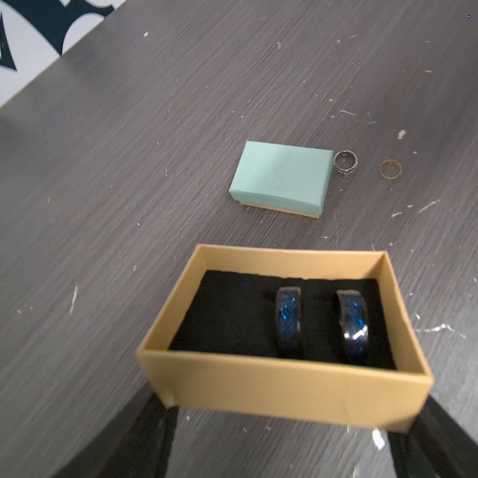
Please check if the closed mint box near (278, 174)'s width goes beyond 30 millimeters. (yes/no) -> yes
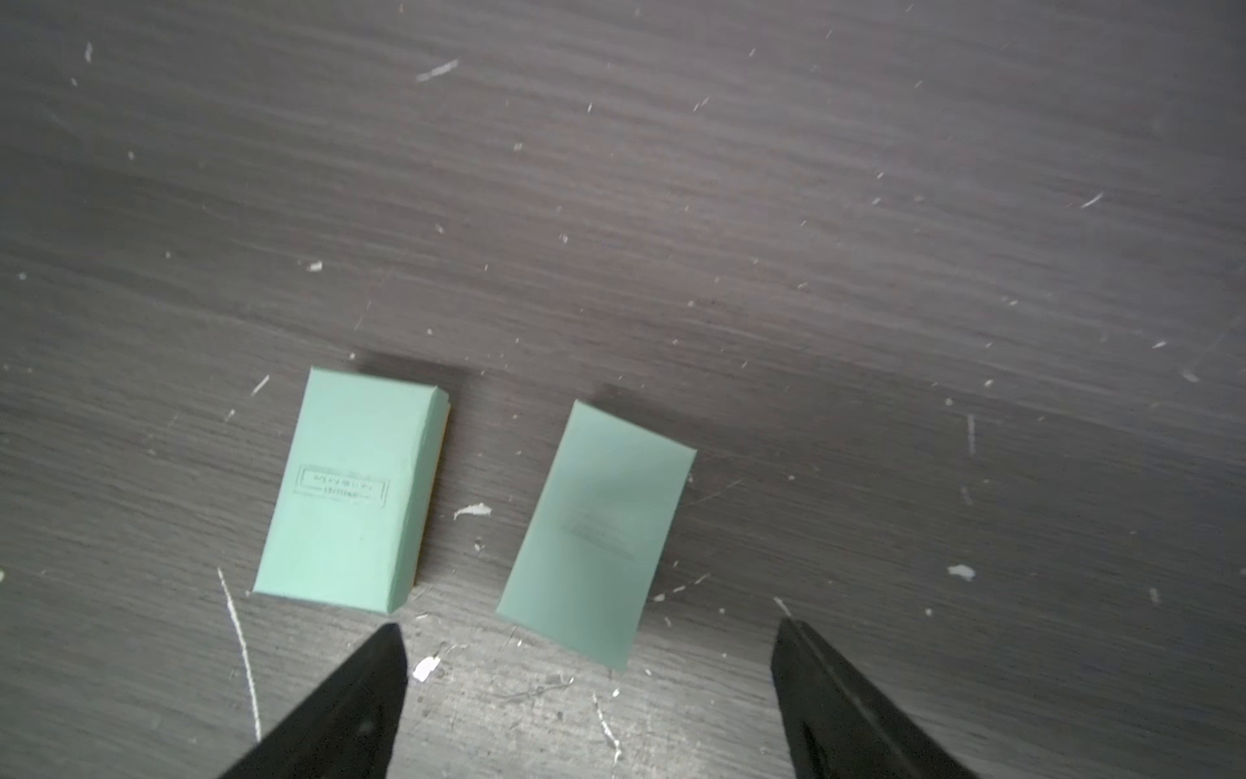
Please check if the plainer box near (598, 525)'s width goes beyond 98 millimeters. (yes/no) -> no
